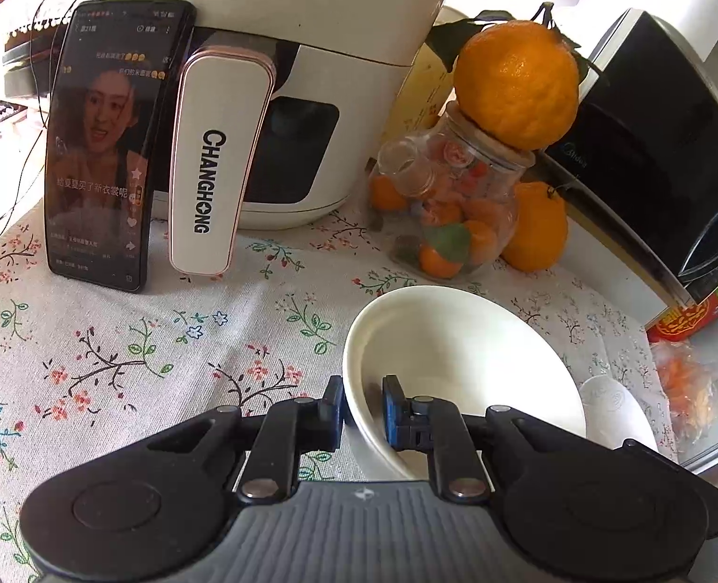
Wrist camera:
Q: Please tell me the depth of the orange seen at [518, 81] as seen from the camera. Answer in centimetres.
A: That's 17.0 centimetres.
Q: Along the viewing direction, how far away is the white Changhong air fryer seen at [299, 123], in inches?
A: It's roughly 7.1 inches from the lens.
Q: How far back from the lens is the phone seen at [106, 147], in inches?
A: 5.0 inches or so.
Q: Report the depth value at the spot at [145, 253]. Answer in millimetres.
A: It's 168 millimetres away.
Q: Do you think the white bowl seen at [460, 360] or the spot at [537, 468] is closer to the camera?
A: the spot at [537, 468]
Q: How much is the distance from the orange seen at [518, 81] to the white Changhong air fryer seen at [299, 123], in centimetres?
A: Around 13.4 centimetres.
